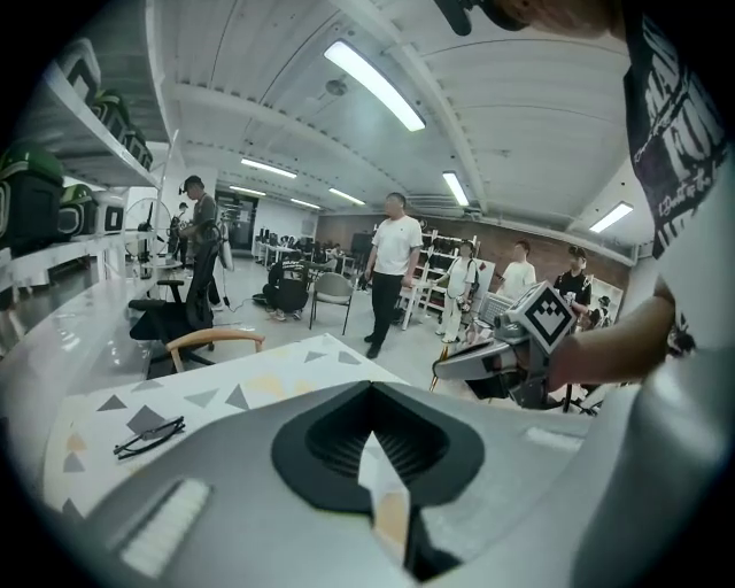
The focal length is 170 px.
Tell me how far into the scene the spot at column 258, row 230 sits, measured from the camera. A rough figure will do. Don't use digits.
Answer: four hundred sixty-six centimetres
Depth of the spot at column 299, row 232 from the viewer? A rough figure will do. Don't use digits.
Answer: five hundred nineteen centimetres
Given 900 centimetres, is the spot at column 288, row 236 nearer the camera than that?
Answer: yes
How much distance separates the camera from the spot at column 449, row 162? A rough figure will do. Don't use digits.
Answer: two hundred twenty-eight centimetres
camera to the spot at column 261, row 167 distance pls
A rough figure will do. Don't use digits.
Answer: two hundred sixty centimetres
what depth is the spot at column 435, row 299 at
A rough figure will do. Don't use digits.
Answer: four hundred fourteen centimetres
How far off is the spot at column 449, row 162 from the spot at column 433, row 160? A rough figure will do. Don't use digits.
Answer: twenty-seven centimetres
Can you tell how far the spot at column 433, row 160 is from the camera? A rough figure will do. Don't use digits.
Answer: two hundred thirty-five centimetres
